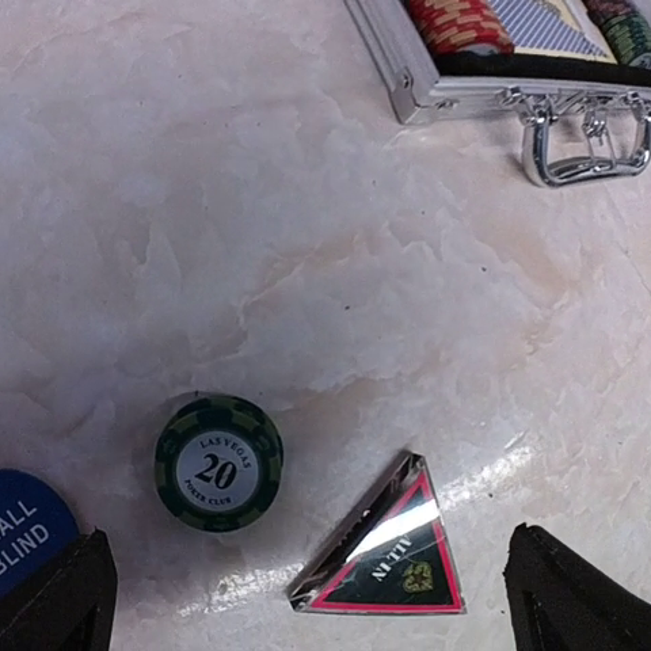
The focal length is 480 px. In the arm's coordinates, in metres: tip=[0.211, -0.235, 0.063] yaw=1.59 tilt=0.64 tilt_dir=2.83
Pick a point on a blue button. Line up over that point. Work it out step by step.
Blue button: at (12, 522)
Going straight down, the gripper lands at: (269, 510)
Offset right in the picture ≈ -0.086 m
Offset up in the picture ≈ -0.007 m
Picture right, in the arm's axes = (cos(yaw), sin(yaw)) = (cos(1.59), sin(1.59)) = (-0.019, 1.000)
Picture up, in the arm's axes = (-sin(yaw), cos(yaw)) = (-1.000, -0.019)
Move = offset right × picture right + offset up × picture up = -0.086 × (-0.019, 1.000) + (-0.007) × (-1.000, -0.019) = (0.009, -0.086) m
Goal = tip + move = (0.211, -0.235) + (0.009, -0.086) = (0.220, -0.321) m
Distance to move = √(0.009² + (-0.086)²) = 0.086 m
Lined up to begin with (within 0.02 m)? 0.086 ≥ 0.02, so no
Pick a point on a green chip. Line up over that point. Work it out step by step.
Green chip: at (217, 467)
Going straight down, the gripper lands at: (269, 510)
Offset right in the picture ≈ -0.016 m
Offset up in the picture ≈ 0.014 m
Picture right, in the arm's axes = (cos(yaw), sin(yaw)) = (cos(1.59), sin(1.59)) = (-0.019, 1.000)
Picture up, in the arm's axes = (-sin(yaw), cos(yaw)) = (-1.000, -0.019)
Move = offset right × picture right + offset up × picture up = -0.016 × (-0.019, 1.000) + 0.014 × (-1.000, -0.019) = (-0.014, -0.016) m
Goal = tip + move = (0.211, -0.235) + (-0.014, -0.016) = (0.197, -0.251) m
Distance to move = √((-0.014)² + (-0.016)²) = 0.021 m
Lined up to begin with (within 0.02 m)? 0.021 ≥ 0.02, so no
